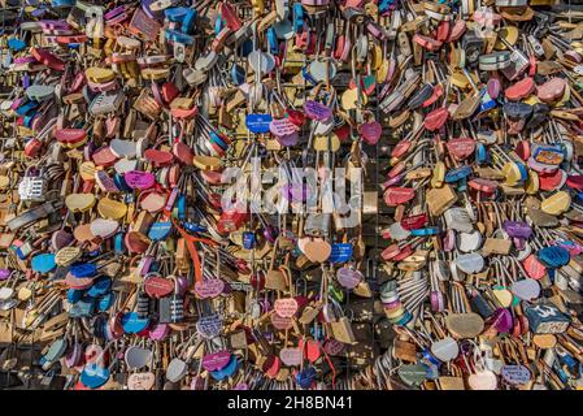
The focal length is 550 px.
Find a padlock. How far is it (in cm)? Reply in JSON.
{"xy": [33, 186], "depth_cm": 104.7}
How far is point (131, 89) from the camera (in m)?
1.087
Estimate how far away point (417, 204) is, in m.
1.065
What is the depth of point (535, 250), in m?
1.043
